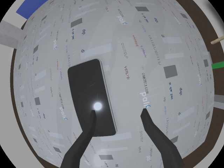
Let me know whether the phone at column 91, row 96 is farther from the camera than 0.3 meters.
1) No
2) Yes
1
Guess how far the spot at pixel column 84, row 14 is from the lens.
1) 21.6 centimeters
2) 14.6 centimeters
2
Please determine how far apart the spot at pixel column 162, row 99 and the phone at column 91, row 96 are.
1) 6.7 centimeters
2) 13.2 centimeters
2
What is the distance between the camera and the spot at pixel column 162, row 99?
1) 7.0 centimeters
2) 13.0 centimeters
2
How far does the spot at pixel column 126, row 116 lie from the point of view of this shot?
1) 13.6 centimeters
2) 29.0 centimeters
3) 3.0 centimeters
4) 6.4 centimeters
1
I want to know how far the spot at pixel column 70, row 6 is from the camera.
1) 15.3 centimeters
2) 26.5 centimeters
1
